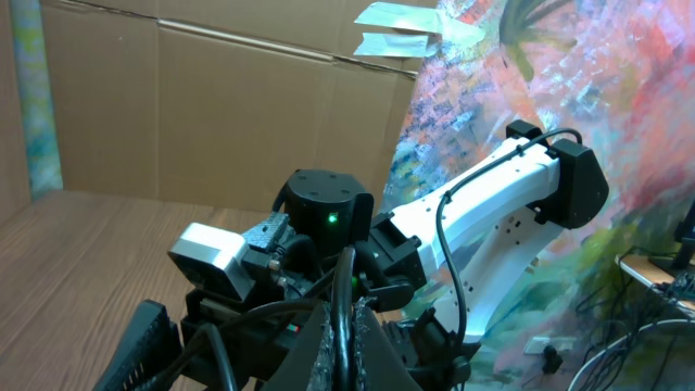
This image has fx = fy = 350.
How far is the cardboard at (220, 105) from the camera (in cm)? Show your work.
Real span ≈ 81.8 cm
Edges: (54, 105), (407, 105)
Span in pixels = 407 - 54 = 353 px
Depth = focal length × real span / span in pixels = 350 × 81.8 / 353 = 81.1 cm
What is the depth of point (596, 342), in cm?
158.2
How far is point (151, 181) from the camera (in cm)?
88.7
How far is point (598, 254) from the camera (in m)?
1.335
